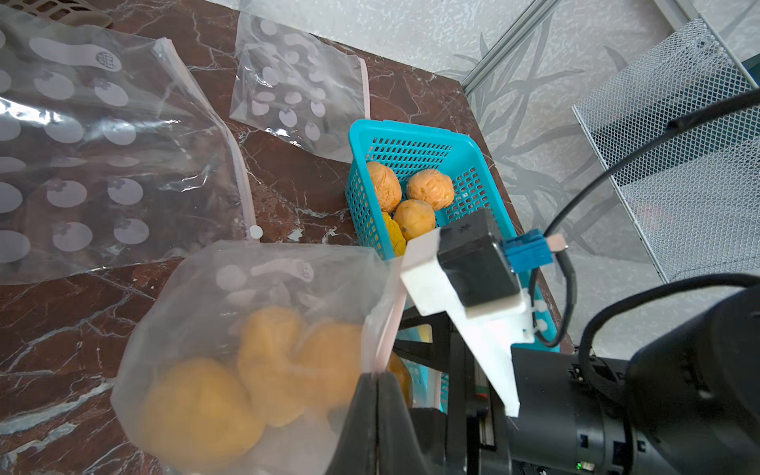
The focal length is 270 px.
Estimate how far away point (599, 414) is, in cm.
13.1
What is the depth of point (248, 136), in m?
0.363
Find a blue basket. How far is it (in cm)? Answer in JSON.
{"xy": [410, 147], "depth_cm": 40.3}
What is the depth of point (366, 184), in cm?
30.1
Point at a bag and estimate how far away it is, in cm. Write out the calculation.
Position in the image: (125, 182)
Edges: (127, 34), (127, 265)
Span in the image = 265 - 34 = 231 px
True span ≈ 24.6 cm
Distance = focal length × true span / span in the image = 270 × 24.6 / 231 = 28.8 cm
